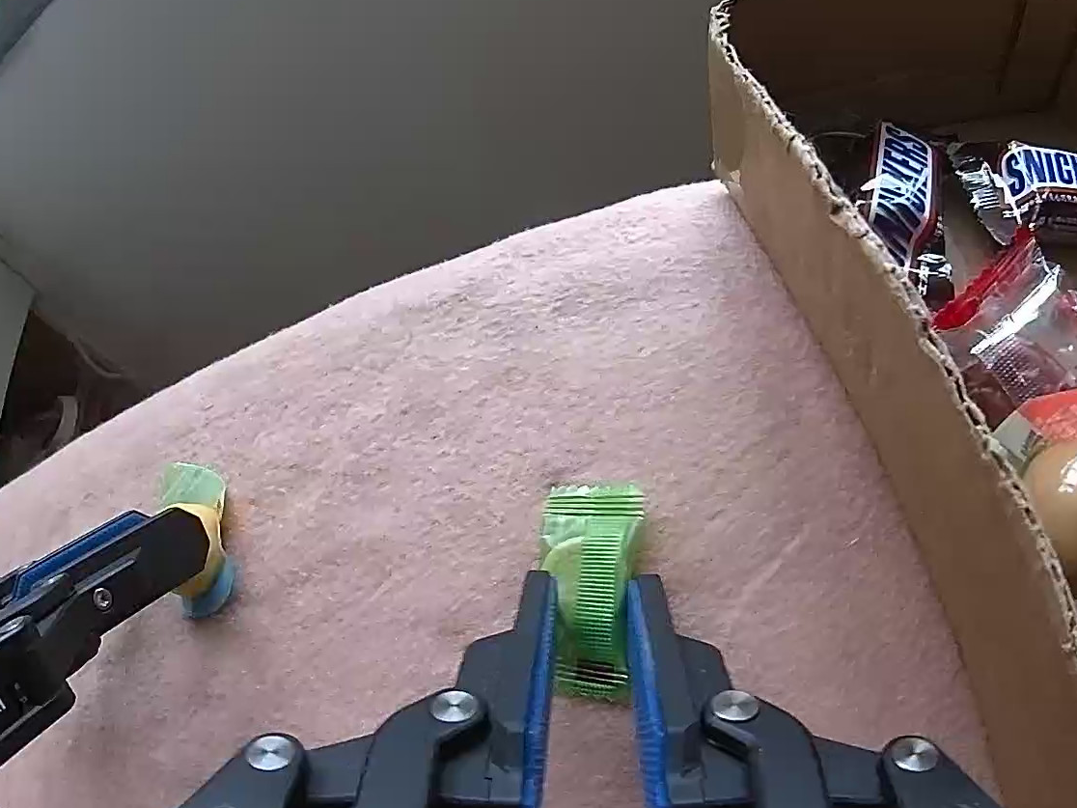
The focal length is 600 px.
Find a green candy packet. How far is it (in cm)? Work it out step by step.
Position in the image: (593, 566)
Edge pixels: (579, 696), (596, 483)
Span in pixels = √((596 − 579)² + (696 − 483)²) = 214 px
Real span ≈ 4.8 cm
Depth = focal length × real span ÷ span in pixels = 600 × 4.8 ÷ 214 = 13.5 cm
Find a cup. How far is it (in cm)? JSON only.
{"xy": [207, 595], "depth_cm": 14.5}
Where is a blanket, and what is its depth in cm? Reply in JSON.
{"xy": [389, 373], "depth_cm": 16.4}
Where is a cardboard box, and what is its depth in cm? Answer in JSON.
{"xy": [823, 266], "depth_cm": 10.8}
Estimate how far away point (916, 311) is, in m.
0.076
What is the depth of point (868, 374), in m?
0.111
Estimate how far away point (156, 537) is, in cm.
12.4
